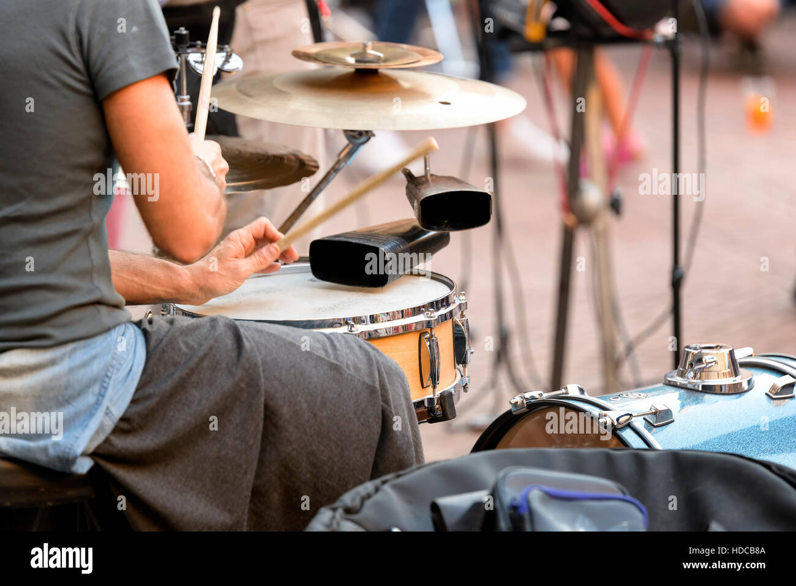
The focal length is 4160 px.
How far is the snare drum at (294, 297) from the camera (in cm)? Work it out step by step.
Opposite edges: (170, 304), (447, 421)
Actual size ≈ 36.4 cm
Size in pixels = sqrt((447 - 170)^2 + (421 - 304)^2) = 301 px
Distance = focal length * actual size / size in pixels = 4160 * 36.4 / 301 = 503.1 cm
